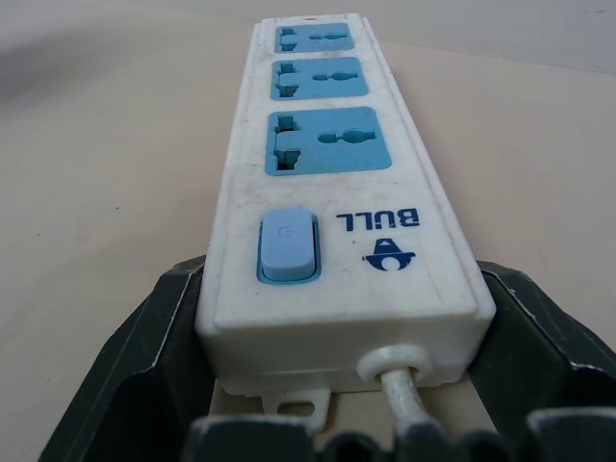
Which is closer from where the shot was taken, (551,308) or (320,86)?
(551,308)

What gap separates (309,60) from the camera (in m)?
0.145

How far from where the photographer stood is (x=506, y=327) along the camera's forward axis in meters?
0.069

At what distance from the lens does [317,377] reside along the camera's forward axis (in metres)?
0.080

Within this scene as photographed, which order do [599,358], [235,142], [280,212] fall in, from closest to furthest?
[599,358]
[280,212]
[235,142]

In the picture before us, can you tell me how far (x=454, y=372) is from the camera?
80mm

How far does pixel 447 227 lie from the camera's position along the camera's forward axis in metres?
0.081

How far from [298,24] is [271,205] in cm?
12.3

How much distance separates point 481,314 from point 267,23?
16.5cm

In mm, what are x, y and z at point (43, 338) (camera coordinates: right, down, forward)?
(-77, 32, 112)

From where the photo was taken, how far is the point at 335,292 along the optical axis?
71 mm

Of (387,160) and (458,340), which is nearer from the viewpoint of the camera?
(458,340)

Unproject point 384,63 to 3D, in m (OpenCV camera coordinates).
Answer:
(0.031, -0.064, 0.144)

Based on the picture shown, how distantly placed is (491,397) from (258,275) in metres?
0.051

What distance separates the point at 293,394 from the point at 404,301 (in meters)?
0.035

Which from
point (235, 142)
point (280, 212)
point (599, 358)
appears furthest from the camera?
point (235, 142)

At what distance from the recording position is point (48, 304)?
12.1cm

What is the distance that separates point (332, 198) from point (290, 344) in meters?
0.035

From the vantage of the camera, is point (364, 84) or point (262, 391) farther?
point (364, 84)

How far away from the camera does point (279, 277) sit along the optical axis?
73mm

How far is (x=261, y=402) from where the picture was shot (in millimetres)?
92

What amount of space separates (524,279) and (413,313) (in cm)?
2.5

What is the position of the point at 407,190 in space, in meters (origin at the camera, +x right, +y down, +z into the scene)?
(0.025, -0.010, 0.090)
